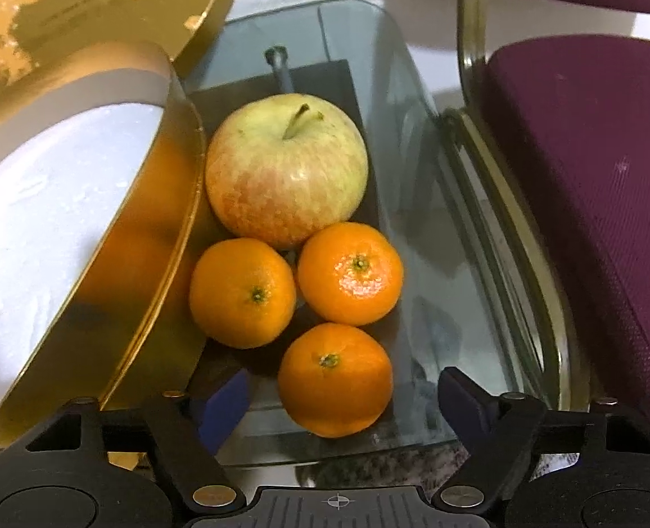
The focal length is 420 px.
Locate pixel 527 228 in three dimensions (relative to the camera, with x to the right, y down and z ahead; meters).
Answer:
(0.126, -0.024, 0.241)

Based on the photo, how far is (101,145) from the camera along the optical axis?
0.289 m

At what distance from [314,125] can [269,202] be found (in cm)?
4.1

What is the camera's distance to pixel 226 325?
0.565ft

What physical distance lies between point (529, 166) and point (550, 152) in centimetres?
1.8

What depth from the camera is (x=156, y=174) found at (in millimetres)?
158

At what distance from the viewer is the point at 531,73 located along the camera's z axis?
0.282m

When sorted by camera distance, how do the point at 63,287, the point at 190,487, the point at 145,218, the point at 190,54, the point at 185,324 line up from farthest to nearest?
the point at 190,54 > the point at 63,287 > the point at 185,324 > the point at 145,218 > the point at 190,487

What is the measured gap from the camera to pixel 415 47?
0.465 meters

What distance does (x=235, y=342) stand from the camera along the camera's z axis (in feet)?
0.579

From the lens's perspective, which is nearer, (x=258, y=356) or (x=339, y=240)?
(x=339, y=240)

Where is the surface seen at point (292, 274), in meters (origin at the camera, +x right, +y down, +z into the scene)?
(-0.014, 0.005, 0.189)

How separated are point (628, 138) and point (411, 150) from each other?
0.172m

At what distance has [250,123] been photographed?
7.21 inches

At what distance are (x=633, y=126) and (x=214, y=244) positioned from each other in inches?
11.50

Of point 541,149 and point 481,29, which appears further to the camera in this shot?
point 481,29

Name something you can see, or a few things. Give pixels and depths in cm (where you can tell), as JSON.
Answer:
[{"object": "apple", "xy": [287, 170], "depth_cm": 17.1}, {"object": "glass table", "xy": [391, 66]}, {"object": "maroon chair", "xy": [644, 217], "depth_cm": 19.4}]

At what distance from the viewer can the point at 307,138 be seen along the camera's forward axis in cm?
17.7
